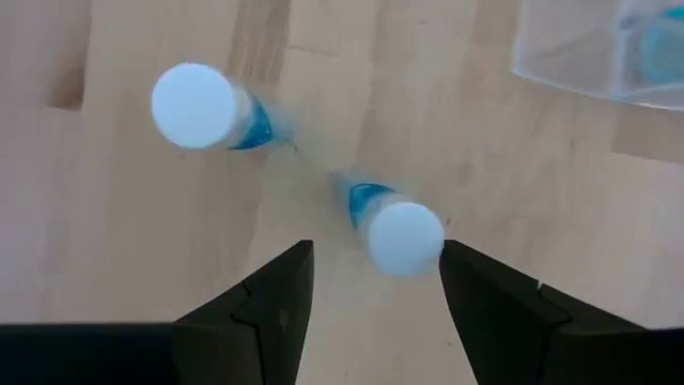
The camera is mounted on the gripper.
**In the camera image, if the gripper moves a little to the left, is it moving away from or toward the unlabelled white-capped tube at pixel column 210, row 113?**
toward

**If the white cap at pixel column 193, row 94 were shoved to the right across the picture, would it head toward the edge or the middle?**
the middle

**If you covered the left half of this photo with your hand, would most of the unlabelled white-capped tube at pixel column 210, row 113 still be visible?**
no

